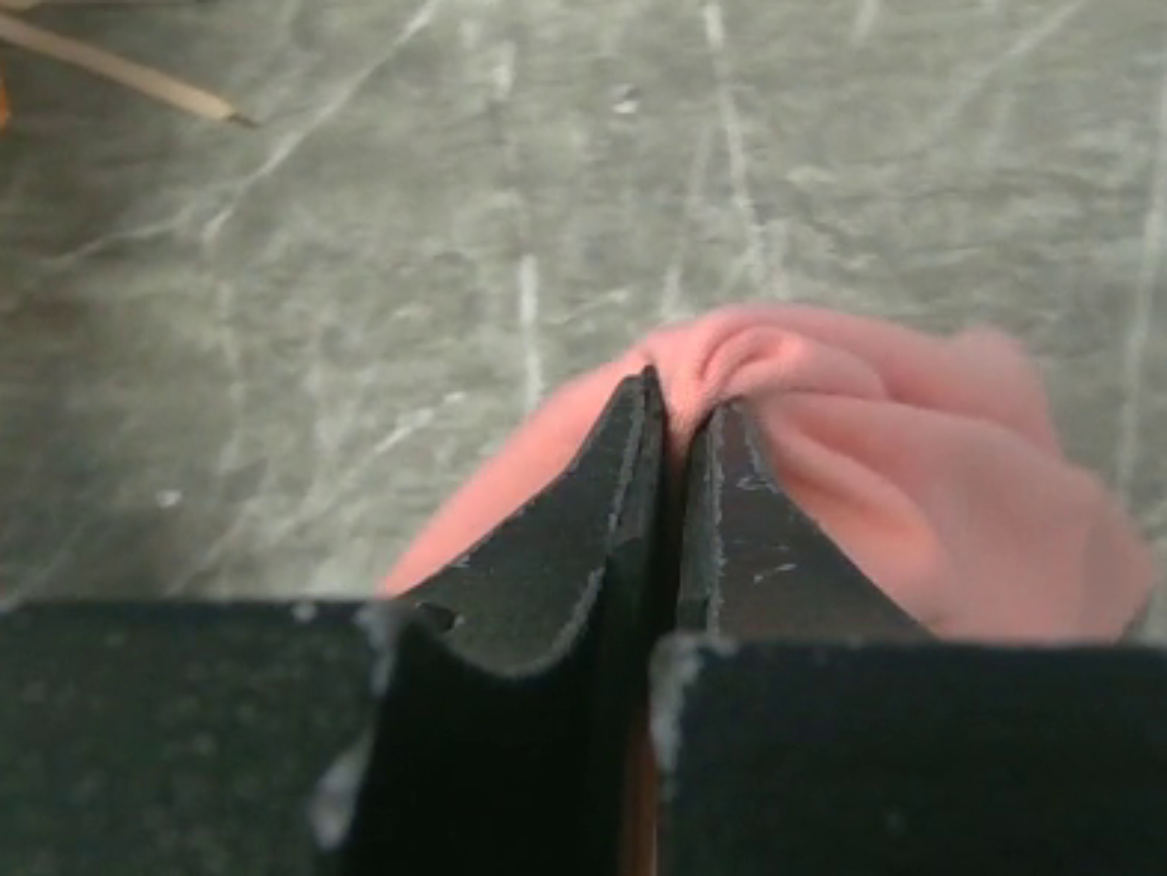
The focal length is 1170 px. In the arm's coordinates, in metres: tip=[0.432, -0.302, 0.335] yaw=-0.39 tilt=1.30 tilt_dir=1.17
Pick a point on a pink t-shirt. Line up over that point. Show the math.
Pink t-shirt: pixel (936, 476)
Spot straight below the gripper: (693, 664)
Gap right in the image ≈ 0.033 m
Gap up in the image ≈ -0.006 m (measured in the arm's xy plane; from this camera angle, the point appears above the landing spot)
Image right, in the arm's axes = (cos(yaw), sin(yaw)) = (cos(-0.39), sin(-0.39)) = (0.925, -0.380)
Image up, in the arm's axes = (-sin(yaw), cos(yaw)) = (0.380, 0.925)
Move = gap right · image right + gap up · image up = 0.033 · (0.925, -0.380) + (-0.006) · (0.380, 0.925) = (0.028, -0.018) m
Goal = tip + move = (0.432, -0.302) + (0.028, -0.018) = (0.460, -0.320) m
Distance to move = √(0.028² + (-0.018)²) = 0.033 m
Lined up before moving (within 0.02 m)? 0.033 ≥ 0.02, so no
